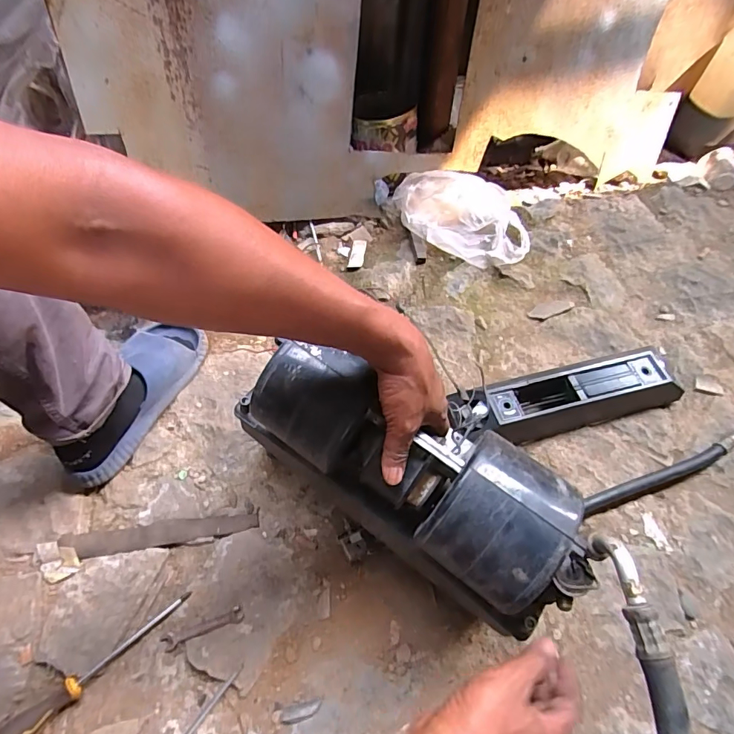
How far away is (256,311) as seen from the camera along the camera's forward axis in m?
0.31

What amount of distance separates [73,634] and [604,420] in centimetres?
81.4

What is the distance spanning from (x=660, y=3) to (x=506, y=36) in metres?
0.31

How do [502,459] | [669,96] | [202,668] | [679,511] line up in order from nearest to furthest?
[502,459], [202,668], [679,511], [669,96]

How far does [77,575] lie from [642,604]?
2.127 ft

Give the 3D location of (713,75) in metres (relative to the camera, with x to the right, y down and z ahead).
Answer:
(0.776, -0.653, 1.023)

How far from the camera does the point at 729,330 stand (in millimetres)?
844

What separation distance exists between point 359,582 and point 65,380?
17.64 inches

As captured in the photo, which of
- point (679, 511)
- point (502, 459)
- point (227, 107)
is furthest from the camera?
point (227, 107)

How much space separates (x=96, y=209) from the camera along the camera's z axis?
23.5 cm

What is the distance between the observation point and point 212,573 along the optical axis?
0.62 metres

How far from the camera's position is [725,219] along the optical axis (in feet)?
3.27

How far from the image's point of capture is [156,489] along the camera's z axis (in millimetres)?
658

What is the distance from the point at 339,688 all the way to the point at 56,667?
1.123 ft

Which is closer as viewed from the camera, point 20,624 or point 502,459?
point 502,459

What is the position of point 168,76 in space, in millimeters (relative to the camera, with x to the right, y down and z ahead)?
(-295, -432, 679)

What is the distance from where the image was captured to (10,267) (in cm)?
22.2

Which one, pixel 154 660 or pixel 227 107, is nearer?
pixel 154 660

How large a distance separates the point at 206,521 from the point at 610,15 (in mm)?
1130

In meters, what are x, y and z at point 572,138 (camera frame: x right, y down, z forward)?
(0.442, -0.491, 0.982)

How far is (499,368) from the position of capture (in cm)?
80.4

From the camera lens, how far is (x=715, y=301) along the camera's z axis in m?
0.87

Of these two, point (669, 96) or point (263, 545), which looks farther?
point (669, 96)
